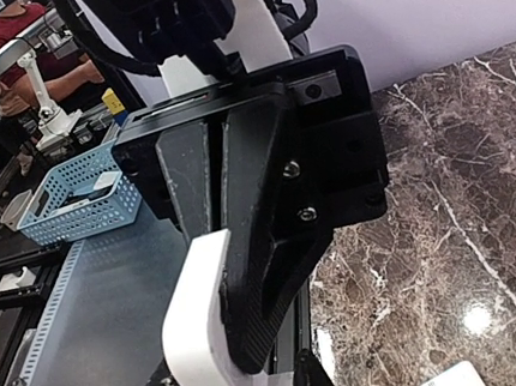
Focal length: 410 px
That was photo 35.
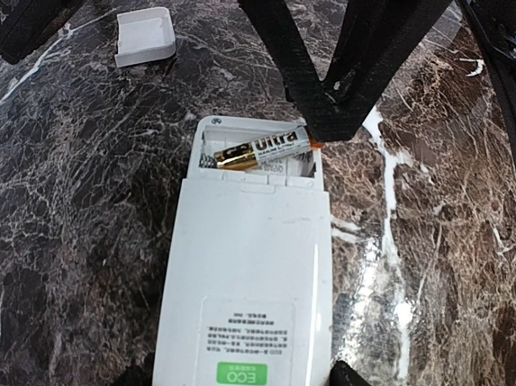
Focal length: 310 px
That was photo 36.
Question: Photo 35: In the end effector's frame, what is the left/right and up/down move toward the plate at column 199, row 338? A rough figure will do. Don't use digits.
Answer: Zero inches to the left, one inch up

